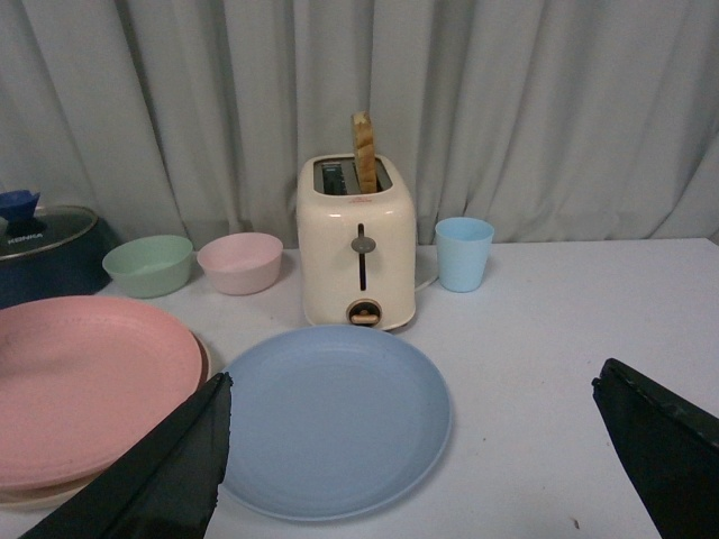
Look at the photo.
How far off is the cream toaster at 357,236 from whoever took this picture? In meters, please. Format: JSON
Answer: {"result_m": 0.452}
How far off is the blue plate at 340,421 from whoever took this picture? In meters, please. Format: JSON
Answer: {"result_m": 0.418}
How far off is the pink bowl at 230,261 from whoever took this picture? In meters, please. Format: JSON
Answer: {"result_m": 0.673}
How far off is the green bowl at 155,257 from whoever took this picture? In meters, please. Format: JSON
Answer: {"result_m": 0.670}
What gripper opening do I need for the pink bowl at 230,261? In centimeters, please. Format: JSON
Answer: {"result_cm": 11.4}
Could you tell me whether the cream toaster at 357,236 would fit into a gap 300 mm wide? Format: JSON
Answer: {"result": true}
